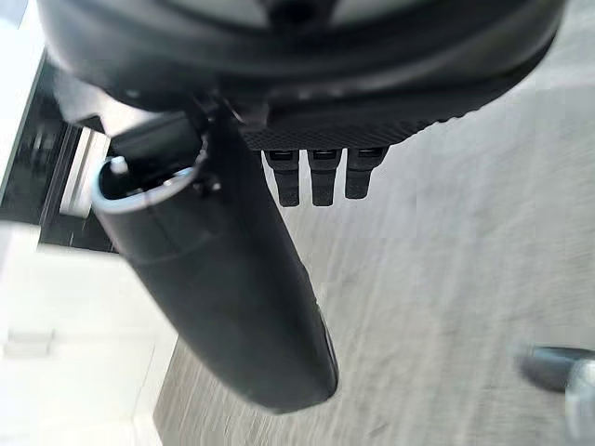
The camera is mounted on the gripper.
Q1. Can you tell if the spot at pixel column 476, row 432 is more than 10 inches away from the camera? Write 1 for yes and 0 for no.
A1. 1

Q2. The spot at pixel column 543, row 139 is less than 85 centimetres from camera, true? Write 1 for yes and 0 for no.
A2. 1

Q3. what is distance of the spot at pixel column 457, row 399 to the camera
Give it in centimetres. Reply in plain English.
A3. From the viewpoint of this photo, the spot at pixel column 457, row 399 is 54.6 centimetres away.

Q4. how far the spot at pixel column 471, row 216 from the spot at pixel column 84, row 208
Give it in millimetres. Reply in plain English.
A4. The straight-line distance between the spot at pixel column 471, row 216 and the spot at pixel column 84, row 208 is 976 millimetres.

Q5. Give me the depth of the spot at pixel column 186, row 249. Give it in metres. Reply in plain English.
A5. Relative to the camera, the spot at pixel column 186, row 249 sits at a depth of 0.052 metres.

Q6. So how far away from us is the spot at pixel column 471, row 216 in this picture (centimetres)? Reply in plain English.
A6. The estimated depth of the spot at pixel column 471, row 216 from the camera is 60.3 centimetres.

